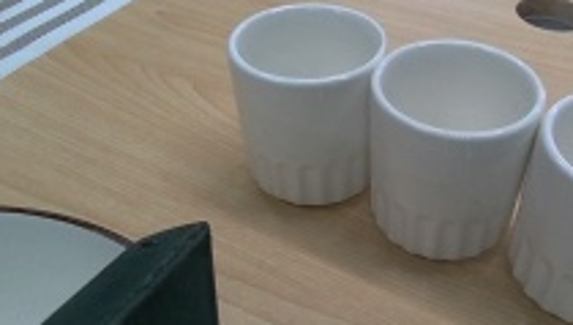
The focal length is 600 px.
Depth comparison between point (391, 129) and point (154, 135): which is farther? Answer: point (154, 135)
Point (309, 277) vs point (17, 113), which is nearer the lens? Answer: point (309, 277)
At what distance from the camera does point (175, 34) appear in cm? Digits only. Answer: 38.8
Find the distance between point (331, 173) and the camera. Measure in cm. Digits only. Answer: 24.8
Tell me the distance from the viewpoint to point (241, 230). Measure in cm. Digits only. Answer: 25.9
